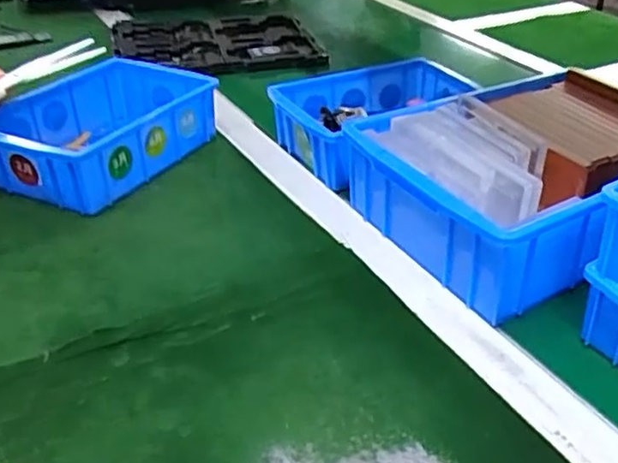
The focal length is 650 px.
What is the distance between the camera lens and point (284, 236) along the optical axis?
1.825ft

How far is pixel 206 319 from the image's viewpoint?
0.469 meters

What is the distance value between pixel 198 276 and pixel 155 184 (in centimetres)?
16.6

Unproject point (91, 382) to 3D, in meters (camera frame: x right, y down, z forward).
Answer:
(-0.131, 0.092, 0.423)

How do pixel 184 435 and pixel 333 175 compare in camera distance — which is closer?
pixel 184 435

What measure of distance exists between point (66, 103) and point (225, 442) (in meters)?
0.443

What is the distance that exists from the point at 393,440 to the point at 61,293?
0.883 ft

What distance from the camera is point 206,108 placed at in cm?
70.1

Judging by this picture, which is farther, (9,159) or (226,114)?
(226,114)

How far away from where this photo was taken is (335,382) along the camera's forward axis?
0.415m

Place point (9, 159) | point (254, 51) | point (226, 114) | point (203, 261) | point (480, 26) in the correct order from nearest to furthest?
point (203, 261)
point (9, 159)
point (226, 114)
point (254, 51)
point (480, 26)

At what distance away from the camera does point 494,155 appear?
500 millimetres

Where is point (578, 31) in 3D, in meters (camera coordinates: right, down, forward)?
(0.478, -0.357, 1.100)

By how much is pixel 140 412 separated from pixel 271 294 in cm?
12.6

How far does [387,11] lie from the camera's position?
1195mm

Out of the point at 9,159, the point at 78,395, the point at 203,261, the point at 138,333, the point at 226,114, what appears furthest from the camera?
the point at 226,114

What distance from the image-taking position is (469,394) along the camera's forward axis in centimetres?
40.1

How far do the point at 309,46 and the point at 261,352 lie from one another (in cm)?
61.7

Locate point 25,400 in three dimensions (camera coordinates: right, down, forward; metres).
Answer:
(-0.165, 0.100, 0.416)

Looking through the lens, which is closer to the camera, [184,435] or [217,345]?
[184,435]

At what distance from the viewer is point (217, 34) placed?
3.336 ft

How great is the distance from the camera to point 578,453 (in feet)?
1.173

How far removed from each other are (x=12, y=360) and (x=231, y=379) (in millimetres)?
141
